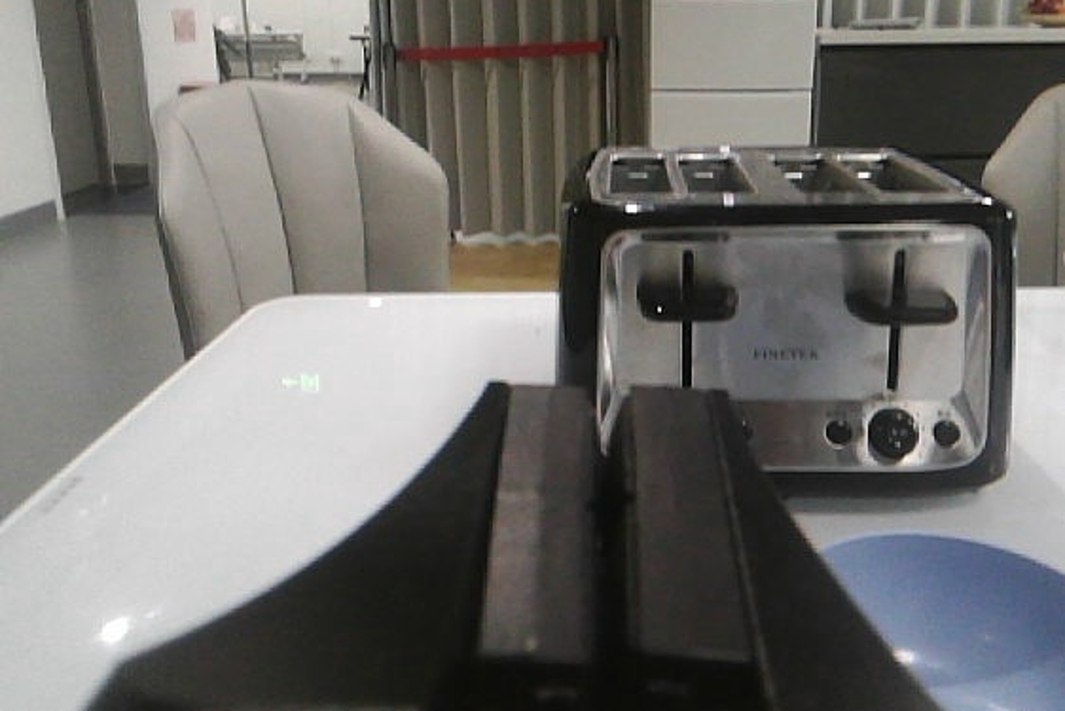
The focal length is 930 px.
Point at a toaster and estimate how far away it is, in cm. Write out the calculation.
Location: (796, 313)
Opposite edges: (560, 304), (1015, 321)
Apparent span = sqrt((1015 - 560)^2 + (321 - 304)^2) = 455 px
Real span: about 25.0 cm
Depth = focal length * real span / apparent span = 930 * 25.0 / 455 = 51.1 cm
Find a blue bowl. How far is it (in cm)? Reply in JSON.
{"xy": [995, 636], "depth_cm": 38.9}
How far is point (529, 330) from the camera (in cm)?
82.9
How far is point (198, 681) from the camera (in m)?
0.062
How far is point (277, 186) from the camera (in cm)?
153.1
